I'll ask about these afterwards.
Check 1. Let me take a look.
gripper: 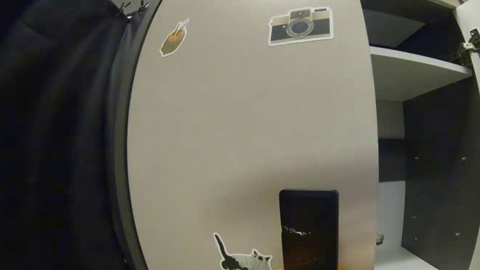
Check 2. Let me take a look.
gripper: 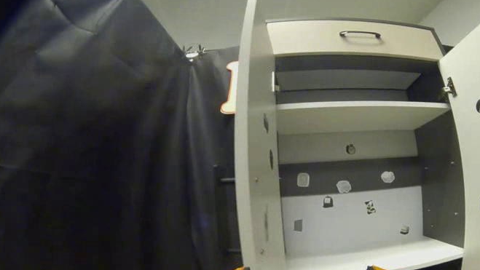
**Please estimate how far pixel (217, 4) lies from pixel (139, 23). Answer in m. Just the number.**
1.215

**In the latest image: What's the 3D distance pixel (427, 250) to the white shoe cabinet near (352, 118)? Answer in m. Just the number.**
0.483

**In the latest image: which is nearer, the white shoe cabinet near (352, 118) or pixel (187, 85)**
white shoe cabinet near (352, 118)

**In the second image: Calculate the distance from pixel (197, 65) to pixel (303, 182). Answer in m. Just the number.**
0.819

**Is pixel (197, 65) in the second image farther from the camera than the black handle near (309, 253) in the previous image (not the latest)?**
Yep

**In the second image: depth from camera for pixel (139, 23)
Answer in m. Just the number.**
0.678

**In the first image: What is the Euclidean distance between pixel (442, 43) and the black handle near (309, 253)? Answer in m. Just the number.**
0.467

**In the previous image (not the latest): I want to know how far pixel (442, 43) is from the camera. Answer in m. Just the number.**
0.285

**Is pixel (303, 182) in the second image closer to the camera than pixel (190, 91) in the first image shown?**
Nope

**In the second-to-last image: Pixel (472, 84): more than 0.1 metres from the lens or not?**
Yep

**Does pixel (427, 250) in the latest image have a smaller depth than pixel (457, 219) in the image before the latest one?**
Nope

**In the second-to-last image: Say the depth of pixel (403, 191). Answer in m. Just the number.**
0.465

